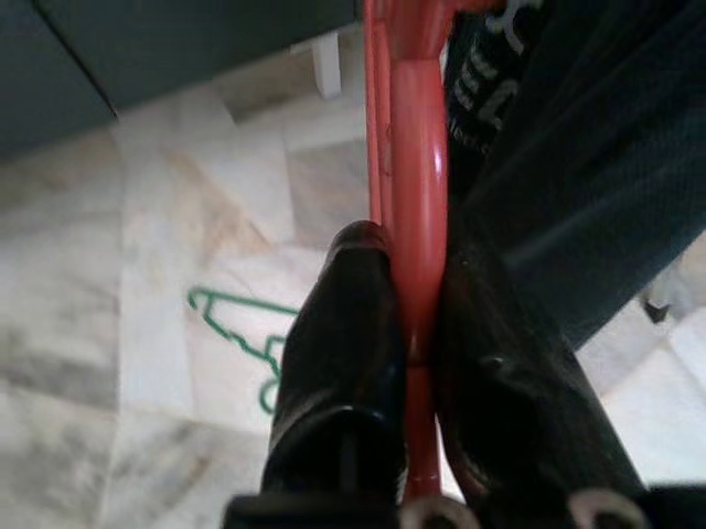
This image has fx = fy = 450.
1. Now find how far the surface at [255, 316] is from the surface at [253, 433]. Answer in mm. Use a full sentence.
Measured in 3D, the distance from the surface at [253, 433] to the surface at [255, 316] is 185 mm.
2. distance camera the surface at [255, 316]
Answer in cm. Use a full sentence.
The depth of the surface at [255, 316] is 75.0 cm.
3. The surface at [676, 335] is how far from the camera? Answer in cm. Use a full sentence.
Looking through the camera, the surface at [676, 335] is about 73.3 cm away.
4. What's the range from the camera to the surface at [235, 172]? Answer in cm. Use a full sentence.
The surface at [235, 172] sits 85.9 cm from the camera.
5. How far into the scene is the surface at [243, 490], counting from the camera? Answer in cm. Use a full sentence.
The surface at [243, 490] sits 64.2 cm from the camera.
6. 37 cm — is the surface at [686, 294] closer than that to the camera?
No
